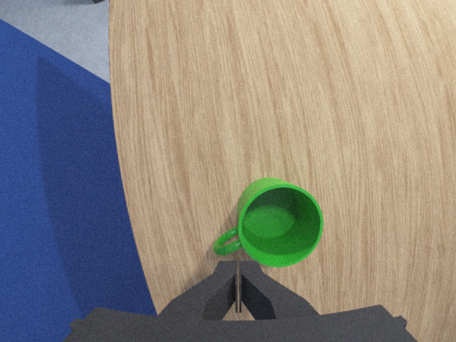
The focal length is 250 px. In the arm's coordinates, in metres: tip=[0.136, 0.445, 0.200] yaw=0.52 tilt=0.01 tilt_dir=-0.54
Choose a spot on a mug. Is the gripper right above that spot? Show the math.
Mug: pixel (274, 224)
Going straight down, the gripper lands at: (236, 213)
Offset right in the image ~ 0.049 m
Offset up in the image ~ -0.014 m
Image right, in the arm's axes = (cos(yaw), sin(yaw)) = (cos(0.52), sin(0.52)) = (0.868, 0.497)
Image up, in the arm's axes = (-sin(yaw), cos(yaw)) = (-0.497, 0.868)
Move = offset right * image right + offset up * image up = 0.049 * (0.868, 0.497) + (-0.014) * (-0.497, 0.868) = (0.049, 0.012) m
New position = tip + move = (0.136, 0.445) + (0.049, 0.012) = (0.185, 0.457) m
Length of the move = sqrt(0.049**2 + 0.012**2) = 0.050 m
Lined up (within 0.02 m)? 0.050 >= 0.02, so no
